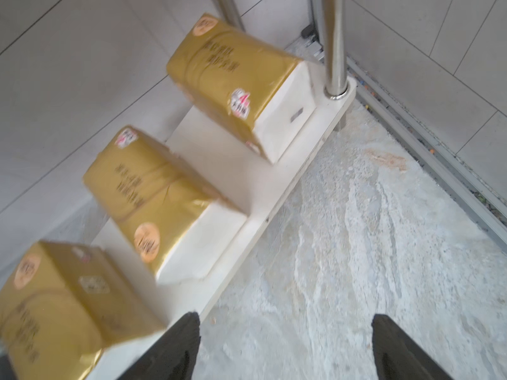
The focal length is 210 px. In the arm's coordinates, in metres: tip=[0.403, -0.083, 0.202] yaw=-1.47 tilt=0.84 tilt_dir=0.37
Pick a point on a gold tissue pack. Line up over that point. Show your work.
Gold tissue pack: at (246, 82)
Where the gripper would land: (328, 294)
Gap right in the image ≈ -0.048 m
Gap up in the image ≈ 0.175 m
Image right, in the arm's axes = (cos(yaw), sin(yaw)) = (cos(-1.47), sin(-1.47)) = (0.101, -0.995)
Image up, in the arm's axes = (-sin(yaw), cos(yaw)) = (0.995, 0.101)
Move = gap right · image right + gap up · image up = -0.048 · (0.101, -0.995) + 0.175 · (0.995, 0.101) = (0.169, 0.065) m
New position = tip + move = (0.403, -0.083) + (0.169, 0.065) = (0.572, -0.018) m
Length of the move = √(0.169² + 0.065²) = 0.181 m
Lined up before the move (within 0.02 m)? 0.181 ≥ 0.02, so no
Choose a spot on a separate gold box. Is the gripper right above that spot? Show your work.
Separate gold box: at (66, 306)
Where the gripper would land: (328, 294)
Gap right in the image ≈ -0.224 m
Gap up in the image ≈ -0.007 m
Image right, in the arm's axes = (cos(yaw), sin(yaw)) = (cos(-1.47), sin(-1.47)) = (0.101, -0.995)
Image up, in the arm's axes = (-sin(yaw), cos(yaw)) = (0.995, 0.101)
Move = gap right · image right + gap up · image up = -0.224 · (0.101, -0.995) + (-0.007) · (0.995, 0.101) = (-0.030, 0.222) m
New position = tip + move = (0.403, -0.083) + (-0.030, 0.222) = (0.373, 0.139) m
Length of the move = √((-0.030)² + 0.222²) = 0.224 m
Lined up (within 0.02 m)? 0.224 ≥ 0.02, so no
